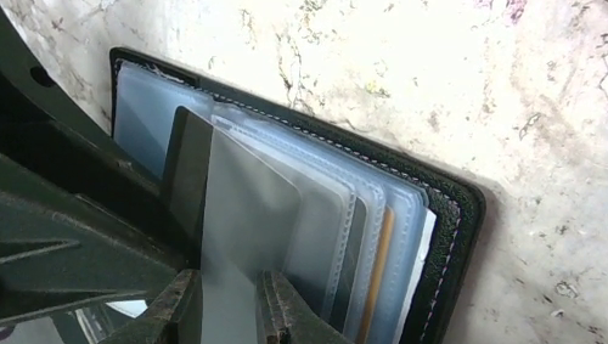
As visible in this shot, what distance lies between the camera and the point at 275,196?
5.86 inches

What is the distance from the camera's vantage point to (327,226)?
0.137 m

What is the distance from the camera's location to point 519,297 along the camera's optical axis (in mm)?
110

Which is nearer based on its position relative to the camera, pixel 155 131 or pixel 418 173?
pixel 418 173

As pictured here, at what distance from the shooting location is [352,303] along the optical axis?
136 millimetres

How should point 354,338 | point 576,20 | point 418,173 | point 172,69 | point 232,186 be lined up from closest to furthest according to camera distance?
point 576,20 < point 418,173 < point 354,338 < point 232,186 < point 172,69

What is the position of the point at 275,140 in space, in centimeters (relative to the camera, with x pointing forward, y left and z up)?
(14.8, 0.8, 0.9)

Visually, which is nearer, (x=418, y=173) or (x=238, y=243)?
(x=418, y=173)

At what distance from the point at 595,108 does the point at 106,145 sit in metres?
0.139

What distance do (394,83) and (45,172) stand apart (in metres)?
0.122

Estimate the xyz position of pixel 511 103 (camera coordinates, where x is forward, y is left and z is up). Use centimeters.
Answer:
(10.5, -3.9, 1.3)

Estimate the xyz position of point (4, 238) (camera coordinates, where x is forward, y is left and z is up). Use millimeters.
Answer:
(155, 94, -21)

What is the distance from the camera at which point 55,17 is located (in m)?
0.250

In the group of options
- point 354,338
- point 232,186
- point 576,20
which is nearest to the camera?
point 576,20

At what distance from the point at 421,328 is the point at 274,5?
9.1cm

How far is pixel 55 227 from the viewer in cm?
14.9

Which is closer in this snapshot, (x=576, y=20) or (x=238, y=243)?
(x=576, y=20)

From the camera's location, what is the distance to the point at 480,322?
0.117 meters

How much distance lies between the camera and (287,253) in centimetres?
14.9

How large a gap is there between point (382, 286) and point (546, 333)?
0.120 feet

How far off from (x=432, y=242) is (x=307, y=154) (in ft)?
0.134

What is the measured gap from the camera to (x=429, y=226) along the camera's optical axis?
0.383 ft

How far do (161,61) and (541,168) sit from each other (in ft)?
0.435
